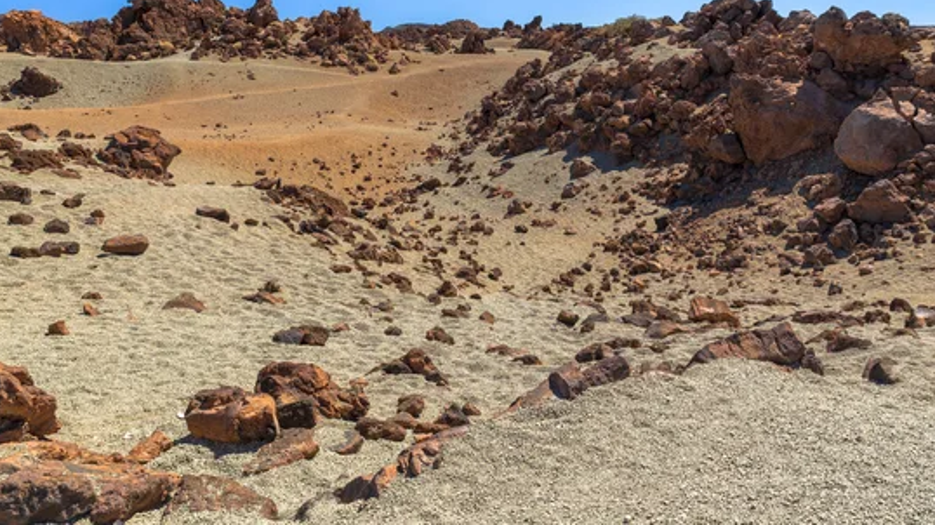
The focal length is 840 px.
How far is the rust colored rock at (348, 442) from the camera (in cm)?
630.9
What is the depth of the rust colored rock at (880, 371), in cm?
731.2
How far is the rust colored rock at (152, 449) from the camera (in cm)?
597.3
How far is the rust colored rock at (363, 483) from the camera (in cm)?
518.0
